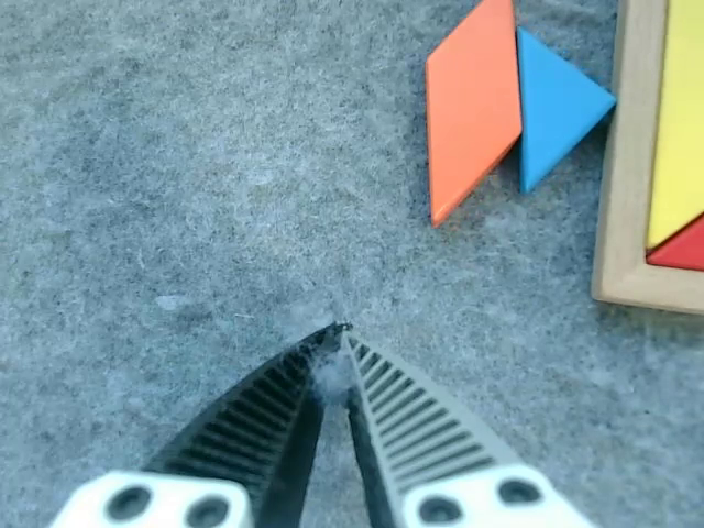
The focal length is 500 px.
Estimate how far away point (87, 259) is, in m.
0.16
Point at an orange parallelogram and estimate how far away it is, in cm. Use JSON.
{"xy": [474, 105], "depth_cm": 13.5}
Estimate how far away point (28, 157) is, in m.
0.17
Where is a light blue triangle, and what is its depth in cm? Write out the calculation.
Pixel: (556, 105)
Endpoints: (522, 109), (613, 107)
Apparent size = √((613 − 522)² + (109 − 107)²) = 91 px
True size ≈ 2.3 cm
Distance = focal length × true size ÷ apparent size = 500 × 2.3 ÷ 91 = 12.6 cm
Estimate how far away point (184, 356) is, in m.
0.15
